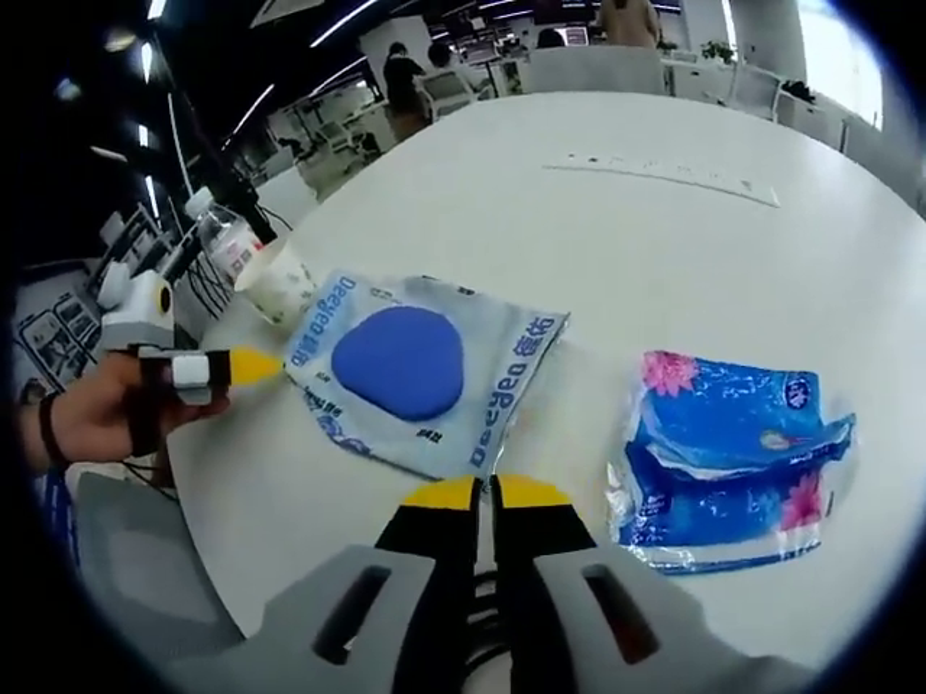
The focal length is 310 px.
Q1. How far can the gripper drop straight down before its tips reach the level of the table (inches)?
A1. The drop is 0.6 inches.

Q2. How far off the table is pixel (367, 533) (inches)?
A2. It's 0.0 inches up.

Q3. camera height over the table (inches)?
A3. The camera is at 5.8 inches.

